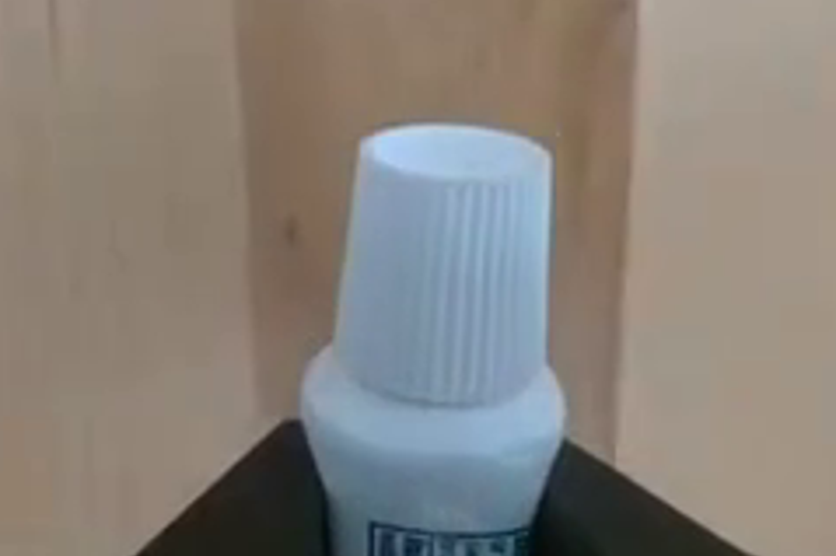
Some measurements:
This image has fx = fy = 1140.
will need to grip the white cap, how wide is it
1.6 cm.
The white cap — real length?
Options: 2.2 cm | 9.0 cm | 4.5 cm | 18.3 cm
2.2 cm
